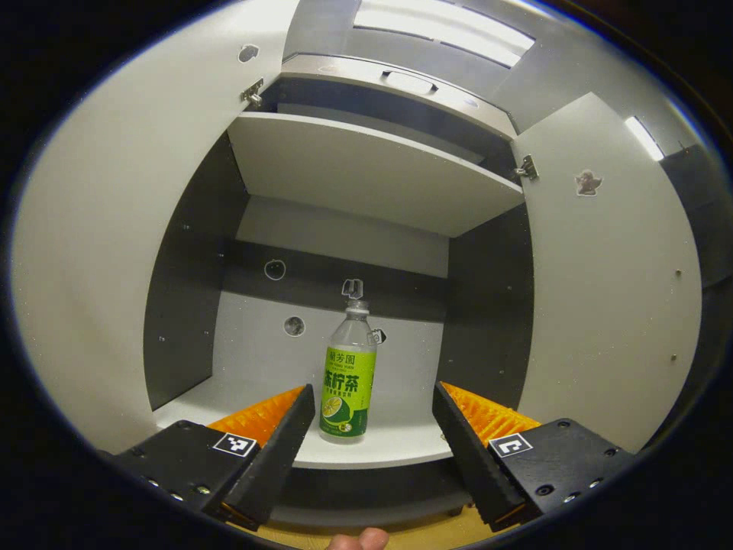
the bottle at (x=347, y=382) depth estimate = 25 cm
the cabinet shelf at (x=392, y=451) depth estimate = 23 cm
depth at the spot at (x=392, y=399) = 46 cm
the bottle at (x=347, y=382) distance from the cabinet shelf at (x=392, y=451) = 13 cm
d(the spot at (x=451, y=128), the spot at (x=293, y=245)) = 42 cm
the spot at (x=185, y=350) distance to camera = 27 cm
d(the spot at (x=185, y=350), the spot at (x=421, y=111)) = 60 cm
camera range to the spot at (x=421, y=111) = 35 cm
